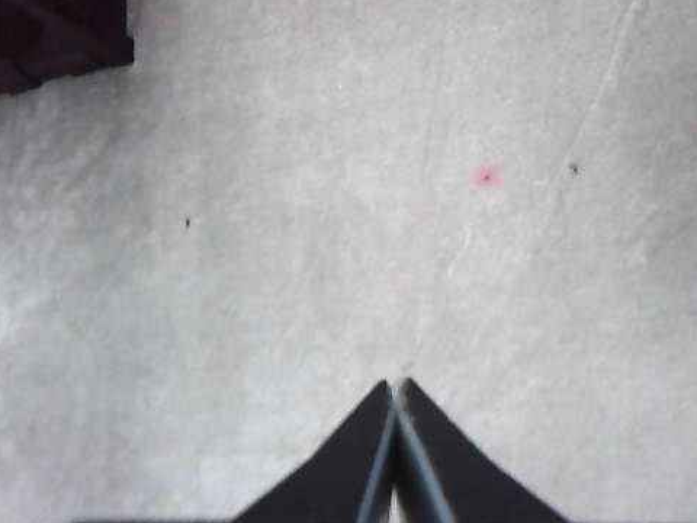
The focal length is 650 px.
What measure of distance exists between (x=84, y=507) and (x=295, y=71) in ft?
0.823

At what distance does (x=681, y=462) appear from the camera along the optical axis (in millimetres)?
243

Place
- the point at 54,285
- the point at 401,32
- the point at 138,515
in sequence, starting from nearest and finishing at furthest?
the point at 401,32 → the point at 138,515 → the point at 54,285

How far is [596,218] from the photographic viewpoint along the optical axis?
0.883ft

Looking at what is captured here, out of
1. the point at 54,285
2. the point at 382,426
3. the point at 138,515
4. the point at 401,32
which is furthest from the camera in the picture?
the point at 54,285

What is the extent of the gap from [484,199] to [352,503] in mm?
223

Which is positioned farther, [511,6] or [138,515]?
[138,515]

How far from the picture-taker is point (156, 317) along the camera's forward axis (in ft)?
1.161

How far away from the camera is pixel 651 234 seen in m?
0.259

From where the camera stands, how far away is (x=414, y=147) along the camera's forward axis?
0.307 metres

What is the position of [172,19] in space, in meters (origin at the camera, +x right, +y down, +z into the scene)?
(-0.098, -0.135, 0.378)

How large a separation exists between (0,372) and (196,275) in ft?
0.454

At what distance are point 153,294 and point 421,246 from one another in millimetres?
151

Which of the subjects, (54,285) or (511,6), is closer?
(511,6)

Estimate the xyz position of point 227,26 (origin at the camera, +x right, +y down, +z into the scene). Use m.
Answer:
(-0.065, -0.126, 0.362)

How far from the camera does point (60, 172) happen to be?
396 millimetres

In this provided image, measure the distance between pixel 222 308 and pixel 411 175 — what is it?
11.8 centimetres

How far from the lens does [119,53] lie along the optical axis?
376mm

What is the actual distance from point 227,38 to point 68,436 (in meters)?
0.230

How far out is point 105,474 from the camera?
35.1cm

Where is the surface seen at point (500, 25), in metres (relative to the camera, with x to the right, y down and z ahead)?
(0.070, -0.108, 0.298)

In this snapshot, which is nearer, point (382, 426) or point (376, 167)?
point (382, 426)

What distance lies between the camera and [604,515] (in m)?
0.252
